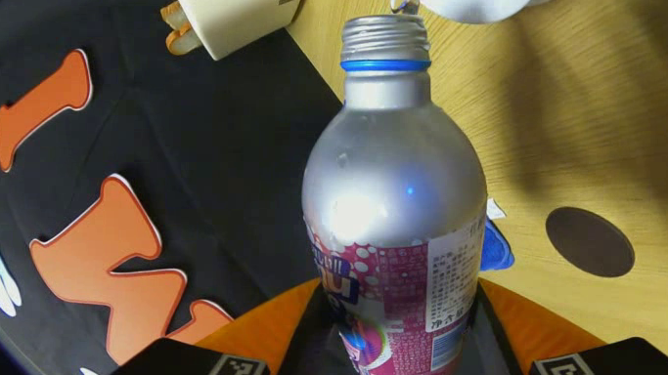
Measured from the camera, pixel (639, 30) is 3.2 inches away.
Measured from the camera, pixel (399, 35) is 3.0 inches away.
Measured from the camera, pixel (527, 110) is 7.8 inches away.
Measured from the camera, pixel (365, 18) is 3.0 inches away.
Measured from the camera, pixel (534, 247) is 12.2 inches away.
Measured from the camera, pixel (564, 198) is 8.6 inches away.
